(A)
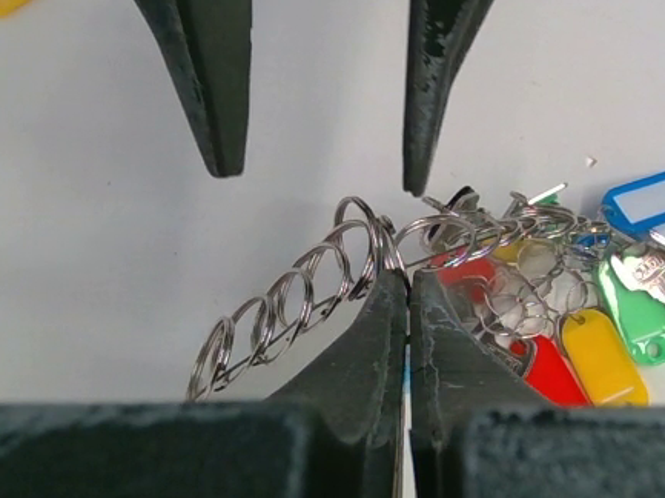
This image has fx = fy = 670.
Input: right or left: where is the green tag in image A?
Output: right
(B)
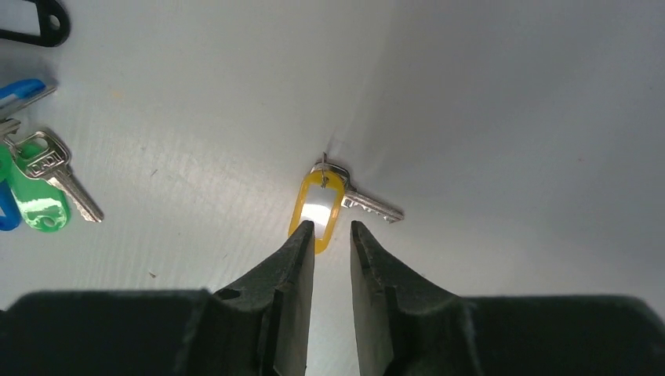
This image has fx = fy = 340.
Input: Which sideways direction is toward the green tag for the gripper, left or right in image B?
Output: left
